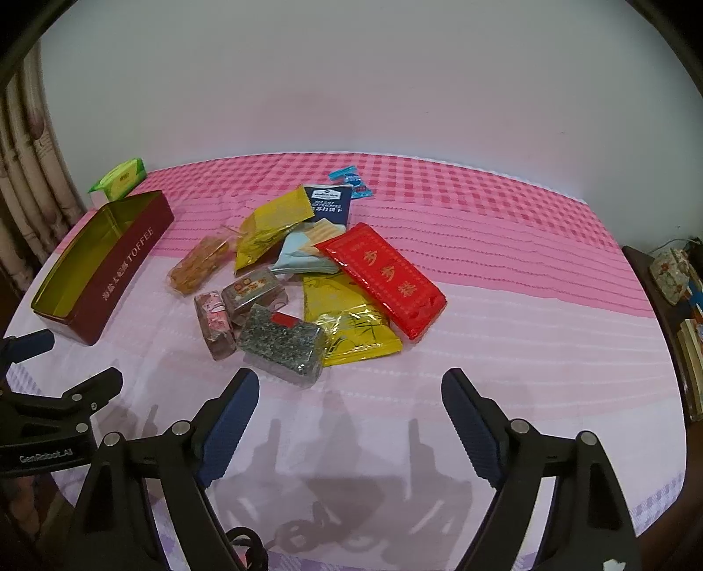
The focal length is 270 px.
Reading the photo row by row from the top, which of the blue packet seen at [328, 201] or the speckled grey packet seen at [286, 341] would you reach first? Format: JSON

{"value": "the blue packet"}

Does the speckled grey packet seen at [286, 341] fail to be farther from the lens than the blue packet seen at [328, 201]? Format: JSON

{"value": "yes"}

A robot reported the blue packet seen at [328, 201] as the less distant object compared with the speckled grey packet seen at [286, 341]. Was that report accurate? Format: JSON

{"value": "no"}

